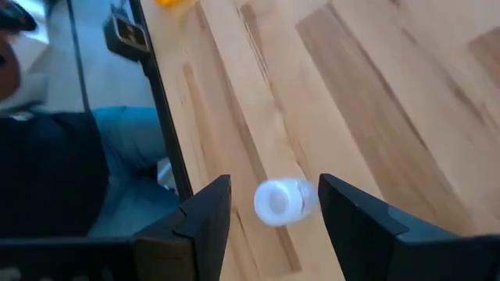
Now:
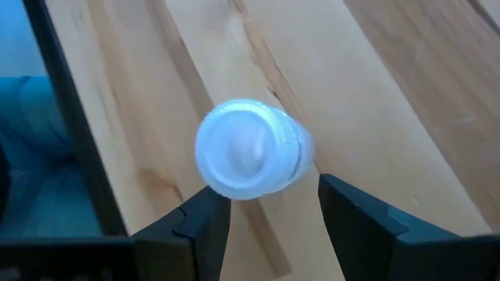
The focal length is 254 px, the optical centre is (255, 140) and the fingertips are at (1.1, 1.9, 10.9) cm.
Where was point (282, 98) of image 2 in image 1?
[302, 164]
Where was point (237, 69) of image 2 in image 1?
[278, 148]
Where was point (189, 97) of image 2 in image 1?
[250, 163]
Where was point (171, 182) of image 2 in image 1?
[236, 214]
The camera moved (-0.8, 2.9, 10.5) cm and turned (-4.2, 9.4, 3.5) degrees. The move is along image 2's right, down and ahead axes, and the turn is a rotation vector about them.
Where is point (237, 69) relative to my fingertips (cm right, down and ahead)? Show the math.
In image 1: (278, 148)
Lens distortion: small
Without the rotation = (278, 148) rotated by (4.2, -9.4, -3.5) degrees = (236, 129)
Shift in y = 129 − 69 = 60 px
Pixels from centre = 129 − 140 = -11 px
Depth = (focal length × move down − pixels from centre × move ahead) / shift = (254 × 2.9 − (-11) × 10.5) / 60 = (736.6 − (-115.5)) / 60 = 852.1 / 60 = 14.2 cm
Right of the camera = (x − centre x) × depth / focal length = (237 − 255) × 14.2 / 254 = -1.0 cm
Down from the camera = (y − centre y) × depth / focal length = (69 − 140) × 14.2 / 254 = -4.0 cm
Offset = (right, down, depth) − fingertips = (-1.0, -4.0, 14.2) − (1.1, 1.9, 10.9) = (-2.1, -5.9, 3.3) cm
Would the fingertips close on that exact spot? no
